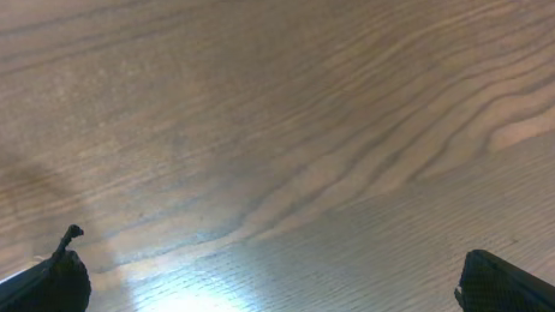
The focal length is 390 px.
Quick one: depth of pixel x=189, y=157?
32.5 cm, roughly.
Is pixel x=184, y=82 in excess of 20 cm from the lens? Return a boolean.
True
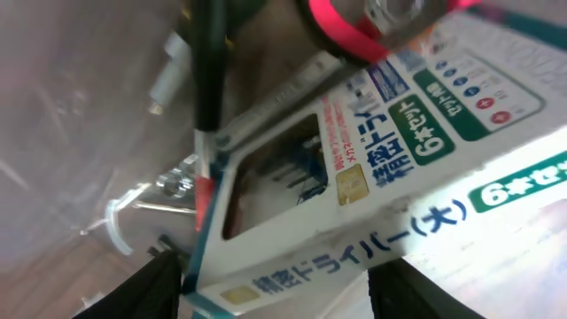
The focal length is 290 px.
Quick one: depth of pixel x=419, y=173?
6.6 cm, roughly.
Is pixel x=11, y=221 in excess of 40 cm from the lens? Return a boolean.
False
